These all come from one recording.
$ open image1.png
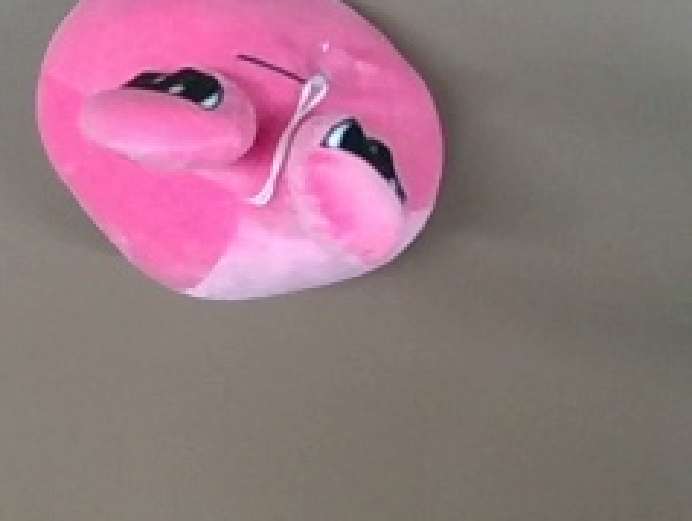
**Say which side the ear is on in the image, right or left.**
left

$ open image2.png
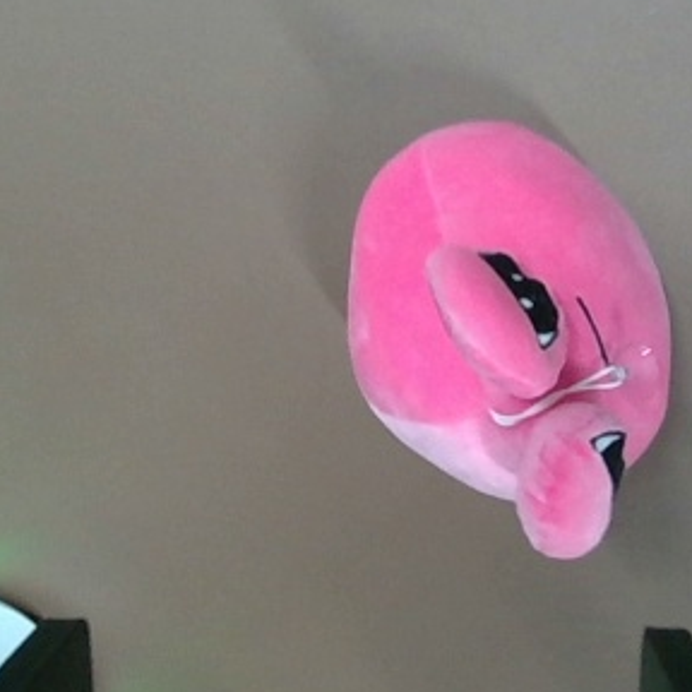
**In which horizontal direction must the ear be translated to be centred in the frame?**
left

